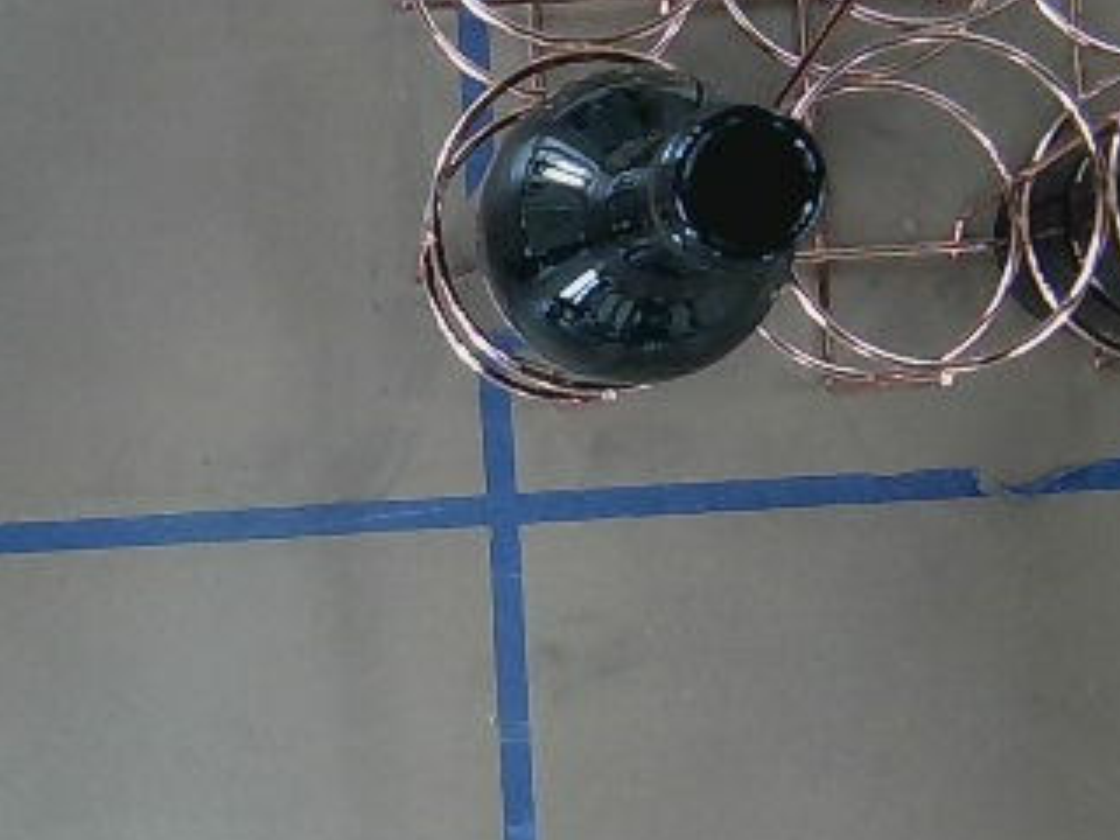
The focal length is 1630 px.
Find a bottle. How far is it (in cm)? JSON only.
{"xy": [645, 288], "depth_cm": 34.1}
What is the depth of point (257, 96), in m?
0.528
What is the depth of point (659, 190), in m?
0.276
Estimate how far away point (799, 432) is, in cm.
52.7
